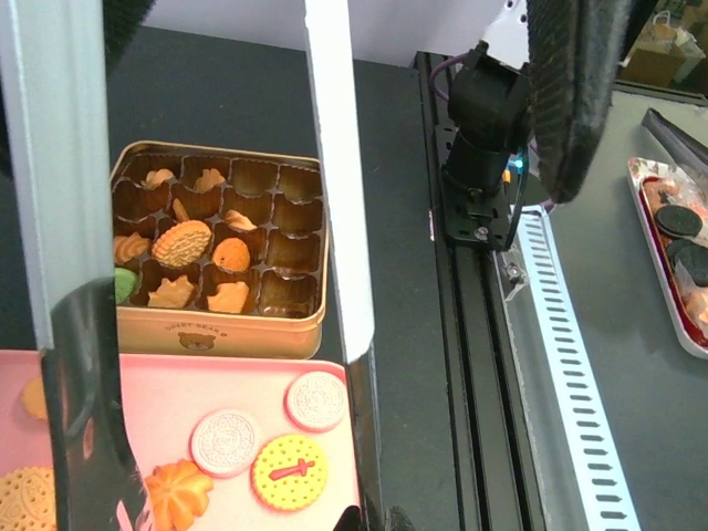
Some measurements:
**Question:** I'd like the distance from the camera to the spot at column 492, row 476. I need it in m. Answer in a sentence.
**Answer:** The camera sees the spot at column 492, row 476 at a depth of 0.333 metres.

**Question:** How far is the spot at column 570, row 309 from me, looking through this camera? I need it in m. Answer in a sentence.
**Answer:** The camera sees the spot at column 570, row 309 at a depth of 0.440 metres.

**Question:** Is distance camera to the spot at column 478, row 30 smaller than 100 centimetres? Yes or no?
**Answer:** Yes

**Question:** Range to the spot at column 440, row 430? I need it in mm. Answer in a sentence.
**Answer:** Measured from the camera, the spot at column 440, row 430 is 351 millimetres away.

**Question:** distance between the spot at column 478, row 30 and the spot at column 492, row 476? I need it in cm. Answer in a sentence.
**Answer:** Measured point to point, the spot at column 478, row 30 and the spot at column 492, row 476 are 64.2 centimetres apart.

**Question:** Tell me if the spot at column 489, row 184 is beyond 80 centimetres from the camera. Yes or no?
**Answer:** No

